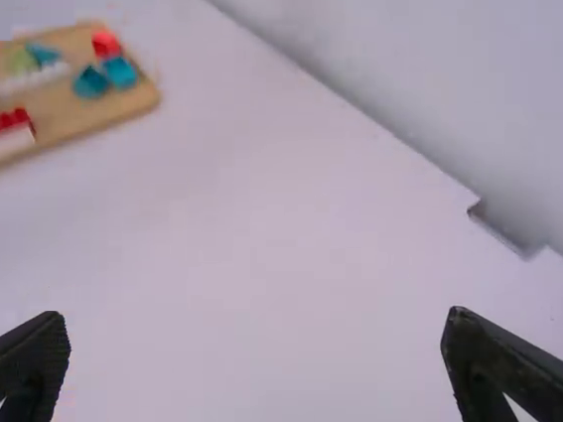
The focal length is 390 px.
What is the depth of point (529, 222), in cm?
37.6
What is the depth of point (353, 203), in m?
0.384
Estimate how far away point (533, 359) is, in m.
0.066
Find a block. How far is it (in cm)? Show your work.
Pixel: (105, 44)
Edge pixels: (93, 48), (117, 40)
Size in the image = sqrt((117 - 93)**2 + (48 - 40)**2) = 25 px
Actual size ~ 3.5 cm
Depth = focal length * actual size / size in the image = 390 * 3.5 / 25 = 54.6 cm
